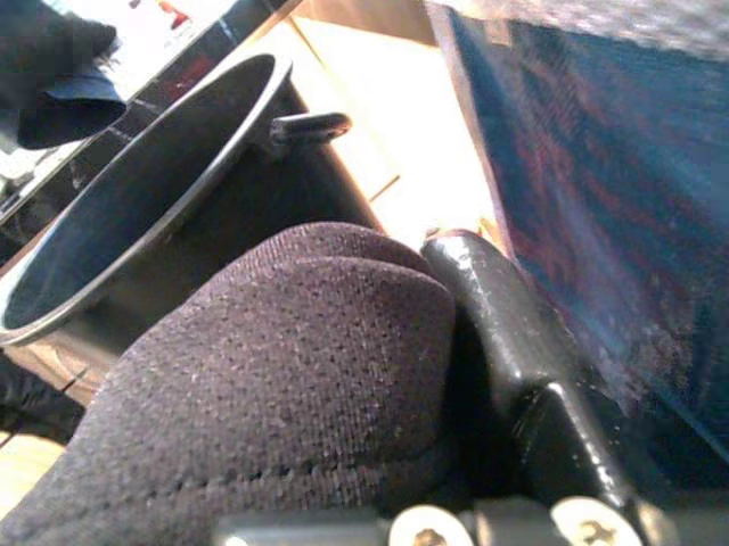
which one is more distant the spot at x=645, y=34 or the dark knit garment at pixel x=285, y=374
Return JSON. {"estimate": "spot at x=645, y=34"}
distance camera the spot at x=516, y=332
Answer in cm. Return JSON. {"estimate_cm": 6.1}
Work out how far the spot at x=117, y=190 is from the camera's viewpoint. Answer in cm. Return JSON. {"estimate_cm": 50.8}
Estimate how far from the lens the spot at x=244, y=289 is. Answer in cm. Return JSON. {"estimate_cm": 6.1}
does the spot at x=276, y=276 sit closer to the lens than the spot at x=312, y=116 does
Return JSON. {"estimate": true}
